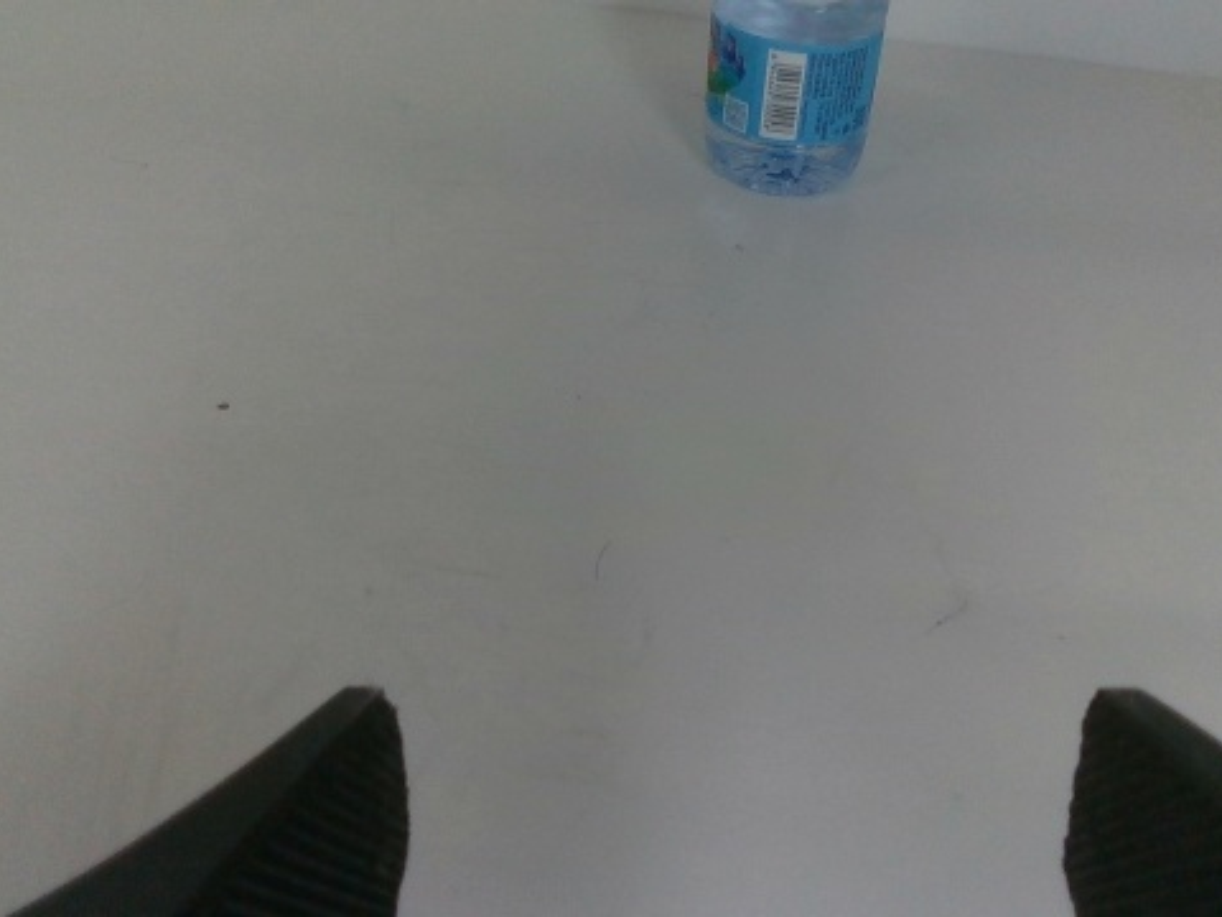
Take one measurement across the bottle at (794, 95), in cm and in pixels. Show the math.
True size ~ 6.5 cm
Edges: (709, 90), (872, 100)
Apparent size = sqrt((872 - 709)**2 + (100 - 90)**2) = 163 px
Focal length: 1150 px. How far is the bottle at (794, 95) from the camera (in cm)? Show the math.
Distance = focal length * true size / apparent size = 1150 * 6.5 / 163 = 45.9 cm
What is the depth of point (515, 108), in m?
0.509
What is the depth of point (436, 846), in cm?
24.7
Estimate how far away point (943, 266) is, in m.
0.440
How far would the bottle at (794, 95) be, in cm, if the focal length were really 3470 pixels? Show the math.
Distance = focal length * true size / apparent size = 3470 * 6.5 / 163 = 138.4 cm
